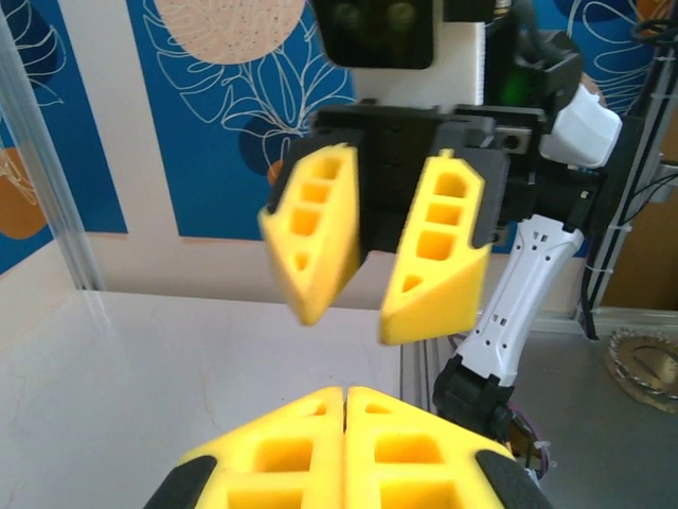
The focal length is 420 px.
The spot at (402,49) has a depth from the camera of 14.2 centimeters.
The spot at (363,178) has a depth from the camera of 17.1 centimeters.
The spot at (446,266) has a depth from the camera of 12.0 centimeters.
